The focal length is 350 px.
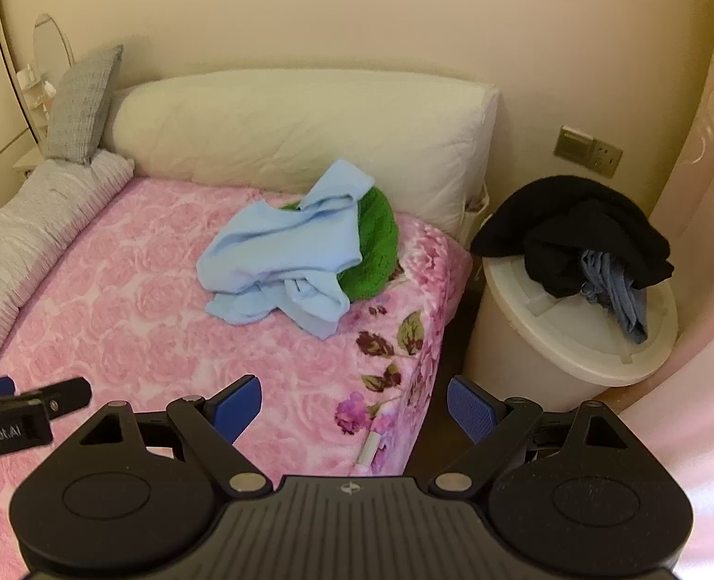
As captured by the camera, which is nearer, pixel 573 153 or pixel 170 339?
pixel 170 339

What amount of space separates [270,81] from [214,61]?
0.971 ft

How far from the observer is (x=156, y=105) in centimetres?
73.5

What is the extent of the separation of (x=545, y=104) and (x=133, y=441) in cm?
83.4

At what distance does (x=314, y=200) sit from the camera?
560 millimetres

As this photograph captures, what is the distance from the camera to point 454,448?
0.824 metres

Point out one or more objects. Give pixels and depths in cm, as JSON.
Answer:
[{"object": "long cream bolster", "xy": [299, 127], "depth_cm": 64.4}, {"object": "pink rose-patterned bed cover", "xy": [136, 313], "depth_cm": 59.2}, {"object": "white round bin", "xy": [583, 340], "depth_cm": 47.8}, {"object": "crumpled light blue garment", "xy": [280, 261], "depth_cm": 51.4}]

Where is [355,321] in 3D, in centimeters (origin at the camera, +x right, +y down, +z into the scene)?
(-0.2, 4.9, 53.9)

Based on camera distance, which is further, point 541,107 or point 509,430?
point 541,107

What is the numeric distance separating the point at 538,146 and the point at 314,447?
0.768 meters

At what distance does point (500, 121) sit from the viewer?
0.674 meters

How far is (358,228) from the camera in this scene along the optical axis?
1.954 feet

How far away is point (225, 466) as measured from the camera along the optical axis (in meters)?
0.060

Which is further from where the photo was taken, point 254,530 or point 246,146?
point 246,146

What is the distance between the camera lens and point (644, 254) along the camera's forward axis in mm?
399

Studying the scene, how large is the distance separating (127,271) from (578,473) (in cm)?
83.4

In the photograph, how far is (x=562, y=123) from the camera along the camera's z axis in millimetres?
610

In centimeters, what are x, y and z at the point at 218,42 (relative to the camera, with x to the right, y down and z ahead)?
(-37.1, -67.8, 70.9)
